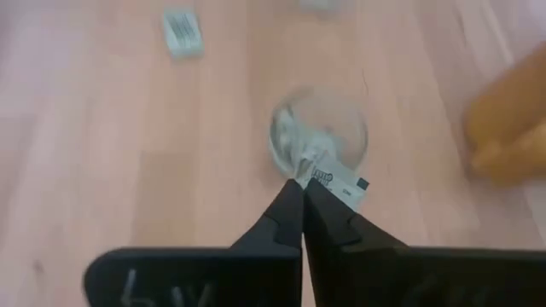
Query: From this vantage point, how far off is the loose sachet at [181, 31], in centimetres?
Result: 27.3
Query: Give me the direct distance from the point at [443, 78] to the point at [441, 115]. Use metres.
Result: 0.044
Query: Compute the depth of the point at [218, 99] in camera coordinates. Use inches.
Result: 9.8
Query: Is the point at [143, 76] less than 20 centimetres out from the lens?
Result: No.
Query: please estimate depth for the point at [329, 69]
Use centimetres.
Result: 26.9
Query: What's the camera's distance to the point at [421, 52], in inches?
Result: 11.2
